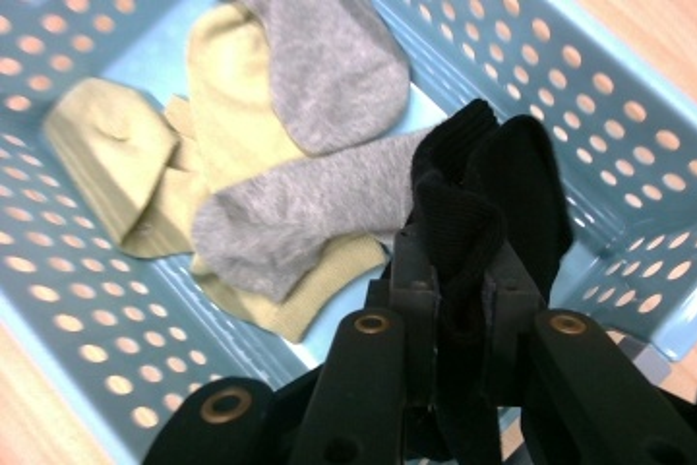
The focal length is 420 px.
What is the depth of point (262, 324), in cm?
20.9
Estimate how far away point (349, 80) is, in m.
0.218
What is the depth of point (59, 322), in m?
0.148
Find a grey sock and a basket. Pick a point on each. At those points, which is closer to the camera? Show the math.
Grey sock: pixel (339, 70), depth ≈ 21.9 cm
Basket: pixel (680, 208), depth ≈ 16.5 cm
Compare the depths: 16.5 < 21.9
Closer: basket
